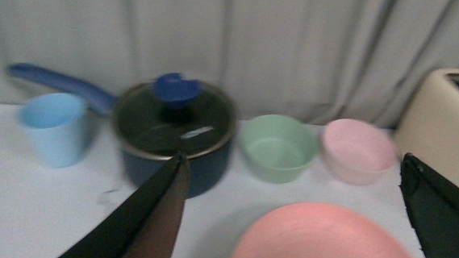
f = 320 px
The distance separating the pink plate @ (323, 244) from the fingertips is 13.9 inches.
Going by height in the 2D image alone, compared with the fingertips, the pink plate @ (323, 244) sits lower.
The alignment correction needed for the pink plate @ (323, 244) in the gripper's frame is 2.9 inches to the right and 11.8 inches down.
